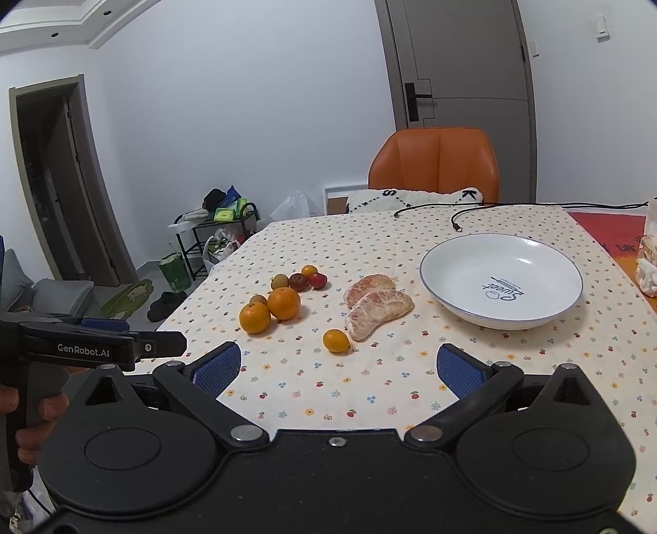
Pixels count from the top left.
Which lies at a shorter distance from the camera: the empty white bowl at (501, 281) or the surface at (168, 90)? The empty white bowl at (501, 281)
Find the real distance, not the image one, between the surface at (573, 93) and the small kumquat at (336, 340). Approximately 154.0 cm
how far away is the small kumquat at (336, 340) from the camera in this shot Approximately 30.9 cm
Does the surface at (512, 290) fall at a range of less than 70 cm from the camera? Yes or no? Yes
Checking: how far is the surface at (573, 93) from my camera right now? Approximately 91.9 cm
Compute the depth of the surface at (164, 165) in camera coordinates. Approximately 206.6 cm
